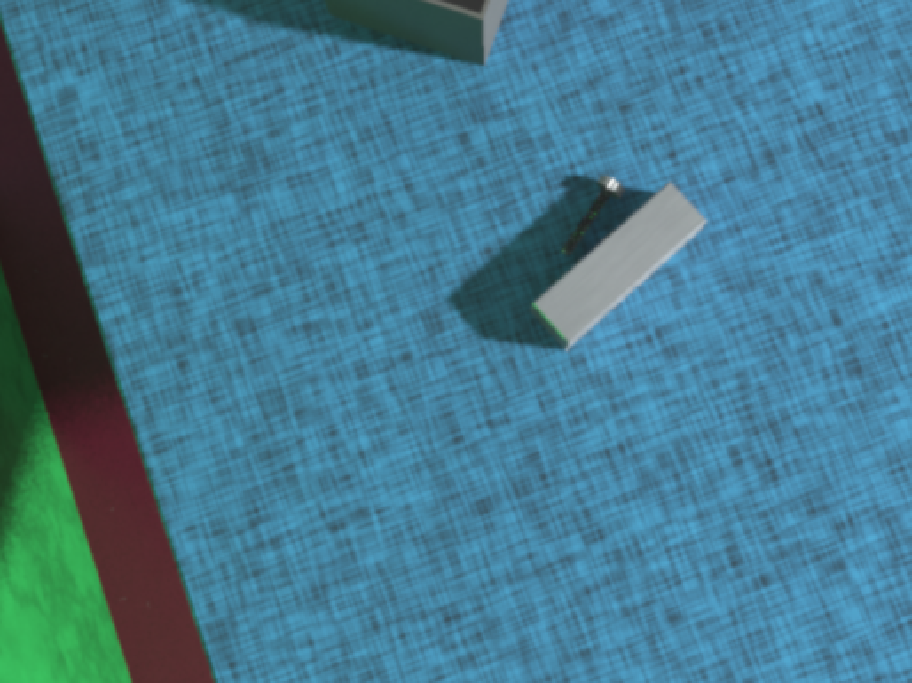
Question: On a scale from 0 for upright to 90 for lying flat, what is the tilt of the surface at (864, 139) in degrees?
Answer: 90 degrees.

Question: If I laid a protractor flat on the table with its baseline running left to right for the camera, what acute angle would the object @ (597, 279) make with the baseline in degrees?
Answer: 41 degrees.

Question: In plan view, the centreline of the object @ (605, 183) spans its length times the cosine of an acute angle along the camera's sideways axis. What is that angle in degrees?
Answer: 56 degrees.

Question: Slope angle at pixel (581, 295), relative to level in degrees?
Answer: 0 degrees.

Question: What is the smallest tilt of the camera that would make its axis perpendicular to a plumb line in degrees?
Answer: 83 degrees.

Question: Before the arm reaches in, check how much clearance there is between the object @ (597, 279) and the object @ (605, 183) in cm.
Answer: 0.6 cm.

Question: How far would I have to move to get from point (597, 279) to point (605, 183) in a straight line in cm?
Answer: 4.5 cm.

